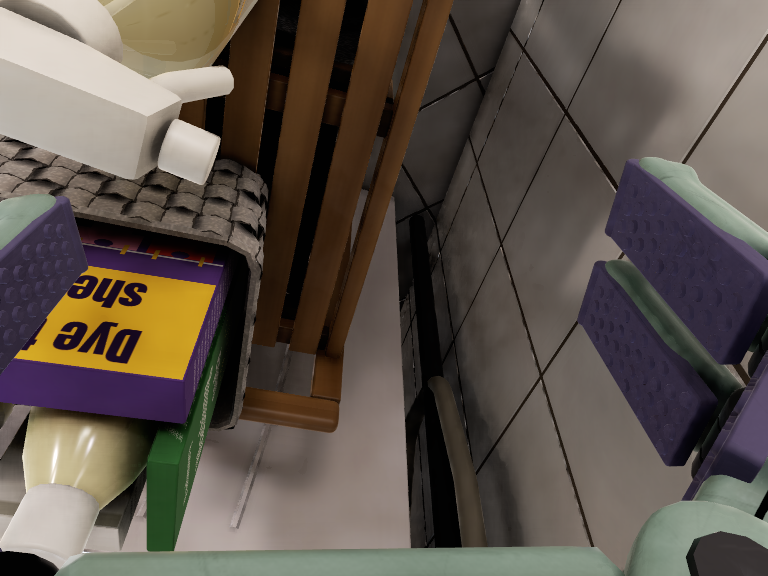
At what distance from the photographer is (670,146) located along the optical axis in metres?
0.47

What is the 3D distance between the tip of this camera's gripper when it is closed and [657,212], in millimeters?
66

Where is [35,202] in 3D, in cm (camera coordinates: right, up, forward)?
(-7.1, 1.8, 11.4)

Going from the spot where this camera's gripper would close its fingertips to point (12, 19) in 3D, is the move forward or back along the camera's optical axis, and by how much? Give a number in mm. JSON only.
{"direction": "forward", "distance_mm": 25}

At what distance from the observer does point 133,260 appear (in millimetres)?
320

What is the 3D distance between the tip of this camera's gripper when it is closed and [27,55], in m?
0.10

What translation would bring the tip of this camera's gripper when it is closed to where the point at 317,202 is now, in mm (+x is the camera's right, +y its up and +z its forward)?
(-82, 104, 621)

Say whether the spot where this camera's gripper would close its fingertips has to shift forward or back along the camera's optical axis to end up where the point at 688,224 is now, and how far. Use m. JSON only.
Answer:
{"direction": "back", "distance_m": 0.031}

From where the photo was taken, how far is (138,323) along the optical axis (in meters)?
0.28

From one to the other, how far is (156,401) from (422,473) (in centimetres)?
75.0

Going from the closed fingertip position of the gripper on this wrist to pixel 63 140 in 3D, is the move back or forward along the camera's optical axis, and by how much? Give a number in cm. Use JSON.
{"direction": "forward", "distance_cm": 2.5}

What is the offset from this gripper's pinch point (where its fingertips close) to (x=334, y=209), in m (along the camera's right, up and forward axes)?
(-0.031, 0.051, 0.310)

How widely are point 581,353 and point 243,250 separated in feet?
1.17

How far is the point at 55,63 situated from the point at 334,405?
1.300ft

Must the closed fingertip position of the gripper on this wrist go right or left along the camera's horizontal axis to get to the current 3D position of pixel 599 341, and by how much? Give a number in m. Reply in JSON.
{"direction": "right", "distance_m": 0.060}

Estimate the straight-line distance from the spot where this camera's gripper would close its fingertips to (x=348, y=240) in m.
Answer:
0.58

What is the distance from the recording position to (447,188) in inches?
46.01

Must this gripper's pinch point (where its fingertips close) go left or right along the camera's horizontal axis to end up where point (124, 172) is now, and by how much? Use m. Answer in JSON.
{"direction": "left", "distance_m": 0.067}

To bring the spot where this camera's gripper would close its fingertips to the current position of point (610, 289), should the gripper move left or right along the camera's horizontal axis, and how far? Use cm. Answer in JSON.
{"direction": "right", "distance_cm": 6.1}

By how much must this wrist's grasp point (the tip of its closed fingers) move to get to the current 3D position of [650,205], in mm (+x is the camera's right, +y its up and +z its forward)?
(62, 5, -19)
